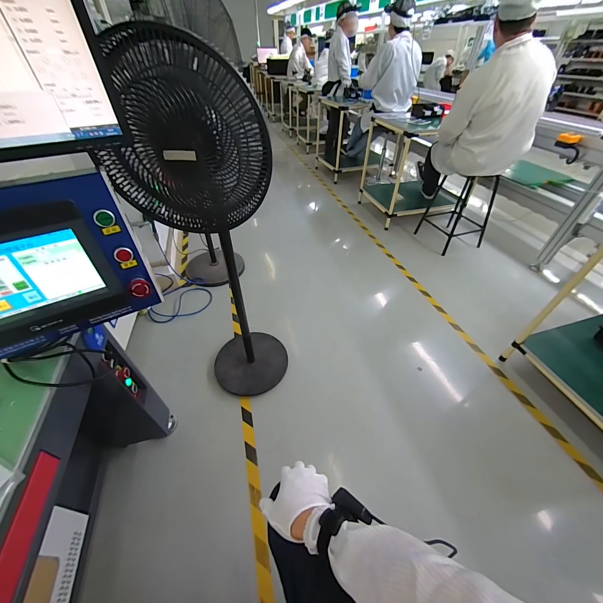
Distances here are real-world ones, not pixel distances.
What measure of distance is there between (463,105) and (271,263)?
4.707 ft

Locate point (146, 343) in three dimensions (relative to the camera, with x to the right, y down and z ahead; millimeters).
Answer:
(-811, 220, 1395)

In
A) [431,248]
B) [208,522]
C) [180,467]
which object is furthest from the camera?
[431,248]

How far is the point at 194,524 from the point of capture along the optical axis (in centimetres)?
96.6

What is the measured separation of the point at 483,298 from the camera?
2.04 meters

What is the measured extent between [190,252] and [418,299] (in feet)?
5.52

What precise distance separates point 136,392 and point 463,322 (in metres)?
1.90

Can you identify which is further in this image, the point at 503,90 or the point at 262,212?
the point at 262,212

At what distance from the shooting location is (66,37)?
1.104 ft

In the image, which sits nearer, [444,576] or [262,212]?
[444,576]

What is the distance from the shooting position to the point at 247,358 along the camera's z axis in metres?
1.34

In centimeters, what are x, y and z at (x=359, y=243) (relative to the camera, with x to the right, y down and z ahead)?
(50.0, -50.3, 230.3)

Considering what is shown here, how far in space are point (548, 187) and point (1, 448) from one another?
9.889 feet

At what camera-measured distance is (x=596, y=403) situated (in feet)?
3.56

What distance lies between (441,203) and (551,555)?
219.4cm

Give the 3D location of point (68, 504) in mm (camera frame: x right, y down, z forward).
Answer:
(-711, 619, 813)

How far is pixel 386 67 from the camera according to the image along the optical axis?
2.15m

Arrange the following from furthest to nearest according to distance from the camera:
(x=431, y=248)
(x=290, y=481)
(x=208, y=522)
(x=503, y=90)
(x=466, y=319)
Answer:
(x=431, y=248) > (x=466, y=319) > (x=503, y=90) > (x=208, y=522) > (x=290, y=481)

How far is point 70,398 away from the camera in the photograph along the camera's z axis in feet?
1.82

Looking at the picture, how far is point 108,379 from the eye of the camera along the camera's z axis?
1.08 metres

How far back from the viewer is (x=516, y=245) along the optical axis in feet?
6.43

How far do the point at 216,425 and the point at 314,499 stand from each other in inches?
31.86
